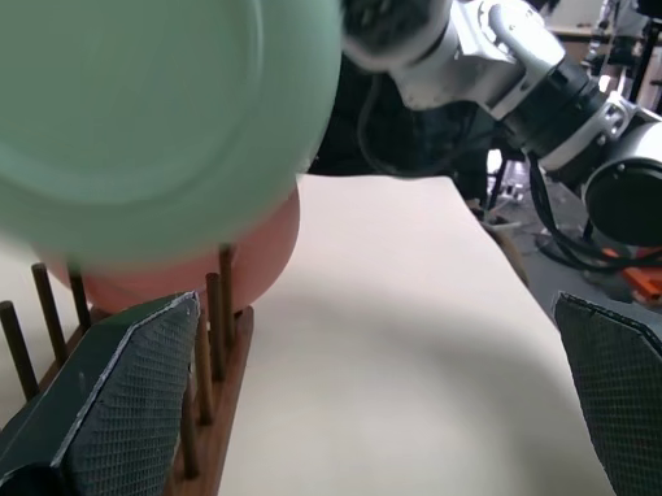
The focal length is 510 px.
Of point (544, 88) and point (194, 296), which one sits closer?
point (194, 296)

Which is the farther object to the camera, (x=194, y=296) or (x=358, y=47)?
(x=358, y=47)

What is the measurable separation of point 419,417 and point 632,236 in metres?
0.182

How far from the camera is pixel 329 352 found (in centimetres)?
38.6

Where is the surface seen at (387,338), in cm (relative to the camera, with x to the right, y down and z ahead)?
(4.5, 7.3, 40.5)

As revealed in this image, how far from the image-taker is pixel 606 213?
1.093 ft

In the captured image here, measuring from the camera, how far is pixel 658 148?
0.312 m

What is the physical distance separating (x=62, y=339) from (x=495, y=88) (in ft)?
1.002

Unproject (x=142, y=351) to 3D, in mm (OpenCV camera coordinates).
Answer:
(-28, 16, 76)

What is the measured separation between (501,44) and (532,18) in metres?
0.036

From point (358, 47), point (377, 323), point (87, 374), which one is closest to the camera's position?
point (87, 374)

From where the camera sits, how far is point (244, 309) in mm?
400

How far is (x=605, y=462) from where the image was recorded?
0.083 m

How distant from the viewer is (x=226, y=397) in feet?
1.048

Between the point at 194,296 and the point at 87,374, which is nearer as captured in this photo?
the point at 87,374

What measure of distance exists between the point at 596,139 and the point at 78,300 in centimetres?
34.0

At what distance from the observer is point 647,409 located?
7.2cm

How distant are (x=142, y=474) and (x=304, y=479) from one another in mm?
234

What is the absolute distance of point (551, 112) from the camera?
33.5 centimetres

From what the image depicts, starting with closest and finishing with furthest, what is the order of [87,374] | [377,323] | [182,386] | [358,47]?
[87,374], [182,386], [358,47], [377,323]

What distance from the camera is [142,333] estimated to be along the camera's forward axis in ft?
0.251

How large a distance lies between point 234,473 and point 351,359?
12.8cm

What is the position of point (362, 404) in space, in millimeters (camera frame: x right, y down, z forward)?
(22, 106, 340)
